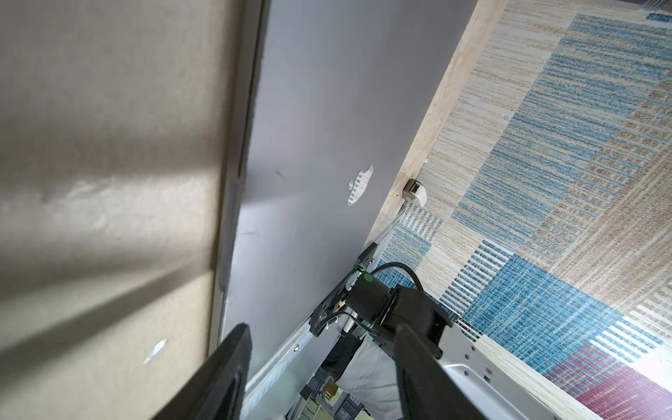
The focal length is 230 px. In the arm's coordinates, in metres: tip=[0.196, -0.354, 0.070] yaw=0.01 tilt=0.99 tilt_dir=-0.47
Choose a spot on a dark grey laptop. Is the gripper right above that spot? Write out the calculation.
Dark grey laptop: at (308, 145)
Spot straight below the gripper: (248, 269)
Error right in the picture: about 0.045 m
Error up in the picture: about 0.043 m
Picture right, in the arm's axes = (cos(yaw), sin(yaw)) = (cos(0.01), sin(0.01)) = (1.000, 0.010)
Picture up, in the arm's axes = (-sin(yaw), cos(yaw)) = (-0.010, 1.000)
Move = error right * picture right + error up * picture up = 0.045 * (1.000, 0.010) + 0.043 * (-0.010, 1.000) = (0.045, 0.043) m
Goal = tip + move = (0.196, -0.354) + (0.045, 0.043) = (0.241, -0.311) m
Distance to move = sqrt(0.045^2 + 0.043^2) = 0.062 m
Lined up (within 0.02 m)? 0.062 >= 0.02, so no
